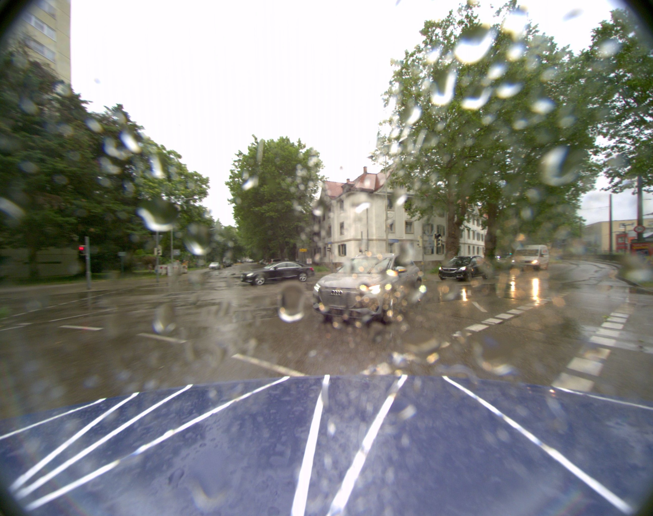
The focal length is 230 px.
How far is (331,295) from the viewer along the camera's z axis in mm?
5033

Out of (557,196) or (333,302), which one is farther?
(557,196)

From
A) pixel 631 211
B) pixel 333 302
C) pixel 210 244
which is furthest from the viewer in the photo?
pixel 210 244

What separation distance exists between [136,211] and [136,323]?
2274 centimetres

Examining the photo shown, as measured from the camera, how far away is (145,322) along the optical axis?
658 cm

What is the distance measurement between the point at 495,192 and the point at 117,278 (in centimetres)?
3574

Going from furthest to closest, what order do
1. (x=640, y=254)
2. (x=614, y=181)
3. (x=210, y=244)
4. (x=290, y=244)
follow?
(x=210, y=244)
(x=290, y=244)
(x=640, y=254)
(x=614, y=181)

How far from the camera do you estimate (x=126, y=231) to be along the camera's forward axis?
66.1 ft

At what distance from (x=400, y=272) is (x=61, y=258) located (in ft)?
135

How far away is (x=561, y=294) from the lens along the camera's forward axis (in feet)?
30.5

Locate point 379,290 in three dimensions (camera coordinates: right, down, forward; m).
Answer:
(1.11, 0.65, 4.96)

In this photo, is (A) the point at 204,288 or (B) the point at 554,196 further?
(B) the point at 554,196

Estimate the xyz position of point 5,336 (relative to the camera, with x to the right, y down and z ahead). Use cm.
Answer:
(-810, 190, 577)

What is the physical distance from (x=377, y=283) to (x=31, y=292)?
22017 mm

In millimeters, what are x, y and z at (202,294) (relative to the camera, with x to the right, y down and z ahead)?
(-6575, 1768, 12017)

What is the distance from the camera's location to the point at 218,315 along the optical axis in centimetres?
720

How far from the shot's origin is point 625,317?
5.79 meters

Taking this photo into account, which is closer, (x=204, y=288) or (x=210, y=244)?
(x=204, y=288)

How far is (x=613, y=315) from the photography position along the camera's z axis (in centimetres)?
596

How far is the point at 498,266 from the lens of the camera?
76.5 ft

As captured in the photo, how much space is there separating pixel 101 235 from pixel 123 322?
20.6 m

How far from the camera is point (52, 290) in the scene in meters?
15.1

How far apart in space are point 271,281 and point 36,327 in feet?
29.3
